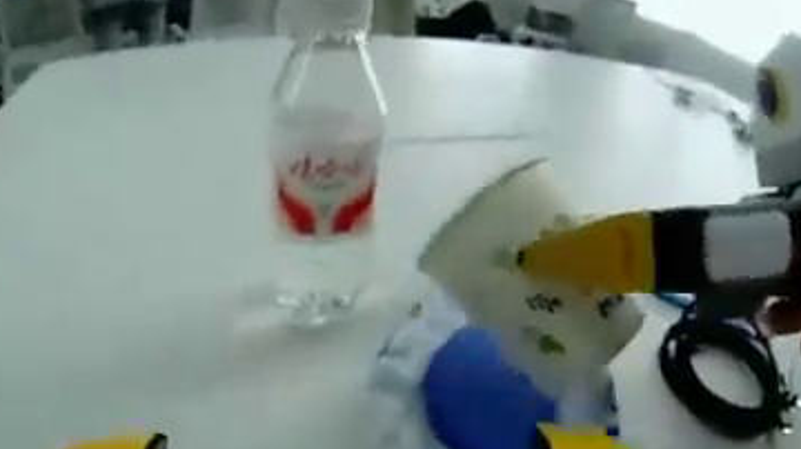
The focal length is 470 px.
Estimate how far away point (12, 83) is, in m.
1.80
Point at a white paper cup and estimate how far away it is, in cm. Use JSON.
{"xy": [561, 332], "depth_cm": 16.2}
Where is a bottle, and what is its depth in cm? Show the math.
Position in the image: (328, 110)
Edges: (272, 151), (379, 151)
Size in pixels = 379 - 272 = 107 px
Physical size ~ 4.9 cm
Distance = focal length * physical size / size in pixels = 470 * 4.9 / 107 = 21.5 cm
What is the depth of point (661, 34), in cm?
201.7
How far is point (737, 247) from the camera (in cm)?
10.7
